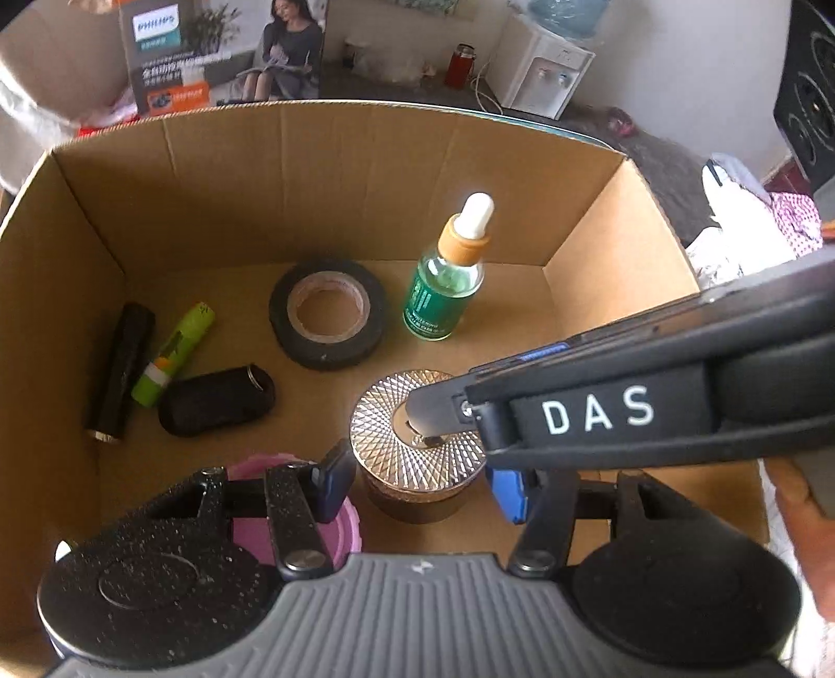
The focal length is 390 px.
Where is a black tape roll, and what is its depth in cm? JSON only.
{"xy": [317, 351], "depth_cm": 19.4}
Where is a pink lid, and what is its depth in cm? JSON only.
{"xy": [340, 540], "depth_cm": 16.1}
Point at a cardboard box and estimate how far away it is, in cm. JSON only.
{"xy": [172, 213], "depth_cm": 16.9}
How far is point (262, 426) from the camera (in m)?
0.185
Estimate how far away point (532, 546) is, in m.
0.066
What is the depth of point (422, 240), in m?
0.229
